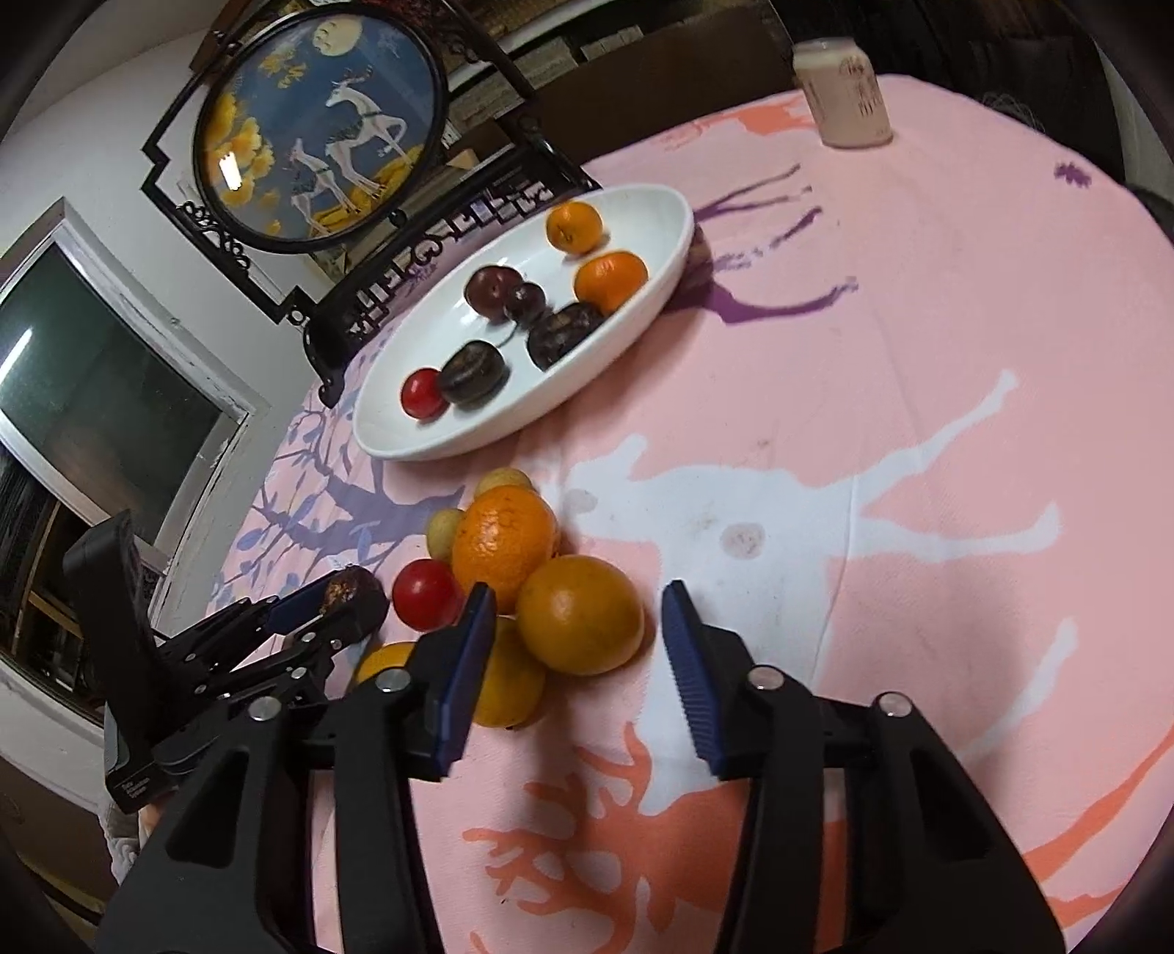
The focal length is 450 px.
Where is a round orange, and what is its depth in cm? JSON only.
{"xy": [582, 613], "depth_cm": 11.4}
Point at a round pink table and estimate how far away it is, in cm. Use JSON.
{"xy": [954, 368], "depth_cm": 11.5}
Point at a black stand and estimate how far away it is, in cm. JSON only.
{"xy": [323, 133], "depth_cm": 31.4}
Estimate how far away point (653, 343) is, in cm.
21.2
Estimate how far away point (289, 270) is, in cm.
116.0
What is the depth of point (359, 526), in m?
0.267
